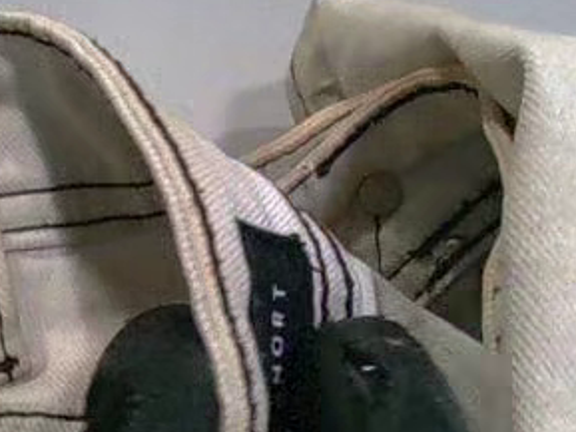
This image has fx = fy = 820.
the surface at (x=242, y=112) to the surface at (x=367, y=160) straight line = 14.8 cm
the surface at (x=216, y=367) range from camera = 7.3 cm
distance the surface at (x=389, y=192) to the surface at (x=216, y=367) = 11.1 cm
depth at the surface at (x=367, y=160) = 17.8 cm
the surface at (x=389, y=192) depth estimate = 17.9 cm
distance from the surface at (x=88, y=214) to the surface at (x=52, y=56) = 2.0 cm
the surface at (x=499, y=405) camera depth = 10.1 cm
